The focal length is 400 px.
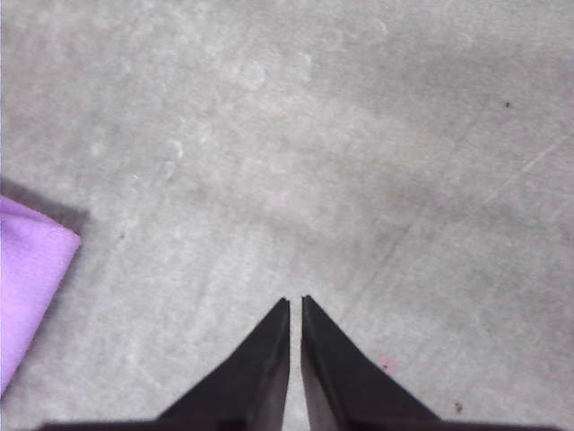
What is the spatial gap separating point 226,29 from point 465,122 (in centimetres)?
14.5

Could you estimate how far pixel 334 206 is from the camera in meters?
0.214

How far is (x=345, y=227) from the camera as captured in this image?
211mm

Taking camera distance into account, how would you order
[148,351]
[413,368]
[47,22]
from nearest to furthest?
[413,368]
[148,351]
[47,22]

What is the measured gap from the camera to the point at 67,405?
221 millimetres

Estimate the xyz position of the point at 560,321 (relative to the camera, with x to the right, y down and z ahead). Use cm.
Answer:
(12.4, 5.0, 18.9)

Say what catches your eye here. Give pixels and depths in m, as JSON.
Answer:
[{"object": "clothes", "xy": [27, 274], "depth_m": 0.223}]

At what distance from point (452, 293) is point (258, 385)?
148 millimetres

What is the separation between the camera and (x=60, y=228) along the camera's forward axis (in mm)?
228

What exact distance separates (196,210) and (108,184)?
0.185 ft

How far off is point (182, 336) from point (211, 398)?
0.154 m

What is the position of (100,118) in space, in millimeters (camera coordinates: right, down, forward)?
(-116, -57, 243)

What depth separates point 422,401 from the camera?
0.194 metres

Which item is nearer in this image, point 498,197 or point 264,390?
point 264,390

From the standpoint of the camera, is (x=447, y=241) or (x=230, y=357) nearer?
(x=230, y=357)

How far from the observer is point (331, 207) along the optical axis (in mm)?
214

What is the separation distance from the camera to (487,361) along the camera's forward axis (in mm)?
192

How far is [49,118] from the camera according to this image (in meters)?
0.248
